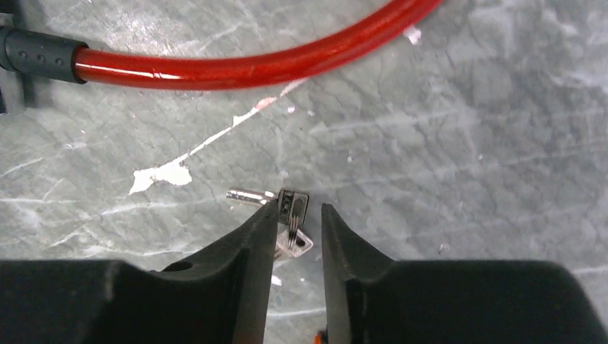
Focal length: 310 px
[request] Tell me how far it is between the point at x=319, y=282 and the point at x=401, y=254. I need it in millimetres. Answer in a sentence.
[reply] The straight-line distance between the point at x=319, y=282 and the point at x=401, y=254 is 48 millimetres.
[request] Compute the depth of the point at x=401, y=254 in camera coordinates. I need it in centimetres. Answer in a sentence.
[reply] The camera sees the point at x=401, y=254 at a depth of 17.1 centimetres.
